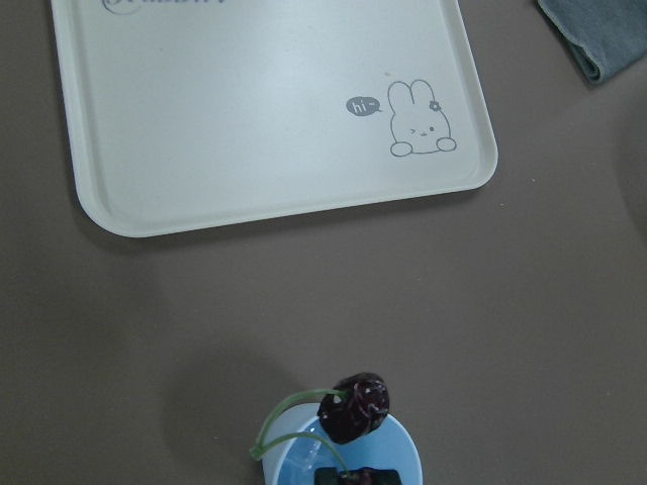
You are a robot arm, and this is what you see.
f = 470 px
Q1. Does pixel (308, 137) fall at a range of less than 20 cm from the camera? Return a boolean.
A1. False

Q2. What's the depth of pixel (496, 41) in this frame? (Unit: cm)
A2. Maybe 41.6 cm.

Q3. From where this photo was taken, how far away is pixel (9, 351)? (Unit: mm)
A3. About 259 mm.

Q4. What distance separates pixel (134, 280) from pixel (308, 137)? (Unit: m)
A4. It's about 0.153 m.

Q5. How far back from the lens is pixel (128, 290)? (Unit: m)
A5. Estimated at 0.284 m.

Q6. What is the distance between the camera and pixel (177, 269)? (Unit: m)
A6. That's 0.295 m.

